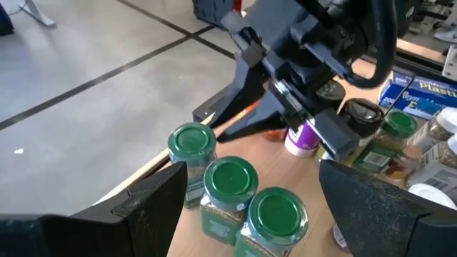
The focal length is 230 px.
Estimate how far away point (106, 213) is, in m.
0.060
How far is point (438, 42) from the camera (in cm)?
243.1
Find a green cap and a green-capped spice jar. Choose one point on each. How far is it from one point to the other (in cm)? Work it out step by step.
Green cap: at (400, 125), depth: about 30.3 cm
Green-capped spice jar: at (275, 227), depth: about 16.4 cm
Difference across the image: about 20.9 cm
Depth difference = 30.3 - 16.4 = 13.9 cm
Straight-line distance = sqrt(difference across the image^2 + depth difference^2) = sqrt(20.9^2 + 13.9^2) = 25.1 cm
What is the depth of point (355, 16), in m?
0.184
